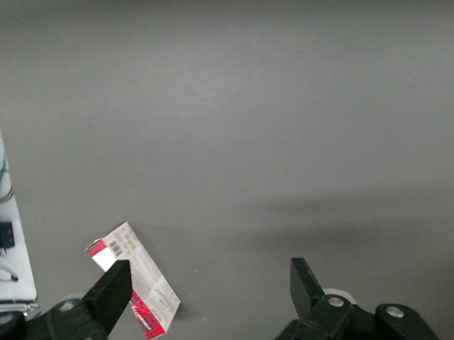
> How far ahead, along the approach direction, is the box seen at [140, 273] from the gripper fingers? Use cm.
35.2
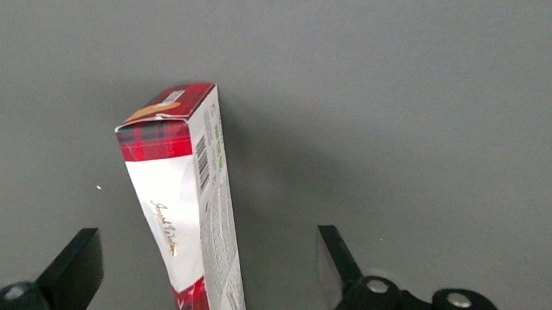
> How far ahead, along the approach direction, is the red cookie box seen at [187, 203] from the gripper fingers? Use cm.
5.5
